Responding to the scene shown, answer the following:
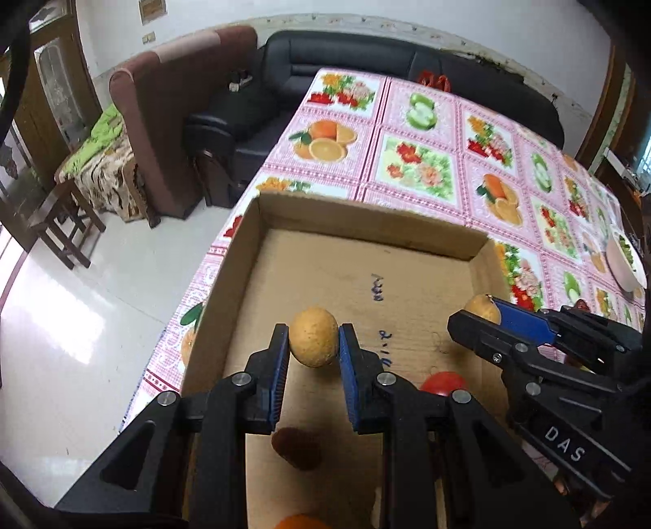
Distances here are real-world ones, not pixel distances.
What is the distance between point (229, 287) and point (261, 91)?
132.6cm

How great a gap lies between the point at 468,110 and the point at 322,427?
1.551 feet

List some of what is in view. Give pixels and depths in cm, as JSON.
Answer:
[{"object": "counter", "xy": [422, 134], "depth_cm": 29.1}, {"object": "cardboard box", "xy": [484, 260], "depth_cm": 18.3}]

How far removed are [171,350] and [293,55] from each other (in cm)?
148.0

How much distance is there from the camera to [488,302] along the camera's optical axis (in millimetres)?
117

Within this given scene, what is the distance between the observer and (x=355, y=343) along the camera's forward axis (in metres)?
0.103

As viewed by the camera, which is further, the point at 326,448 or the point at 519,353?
the point at 326,448

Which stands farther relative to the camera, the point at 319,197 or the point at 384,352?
the point at 319,197

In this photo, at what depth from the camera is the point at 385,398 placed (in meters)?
0.072

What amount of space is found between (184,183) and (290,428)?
1.336 m

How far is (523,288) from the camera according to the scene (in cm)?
19.2

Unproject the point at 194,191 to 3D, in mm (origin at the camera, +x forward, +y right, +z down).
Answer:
(1244, -658, -420)

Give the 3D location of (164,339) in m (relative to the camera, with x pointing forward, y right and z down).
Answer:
(0.166, -0.117, 0.057)

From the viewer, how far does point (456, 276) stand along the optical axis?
195mm

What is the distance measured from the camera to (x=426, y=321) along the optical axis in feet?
0.564

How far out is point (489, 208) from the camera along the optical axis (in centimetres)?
24.3

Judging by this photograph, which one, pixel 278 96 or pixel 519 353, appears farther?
pixel 278 96

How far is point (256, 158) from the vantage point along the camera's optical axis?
0.962m
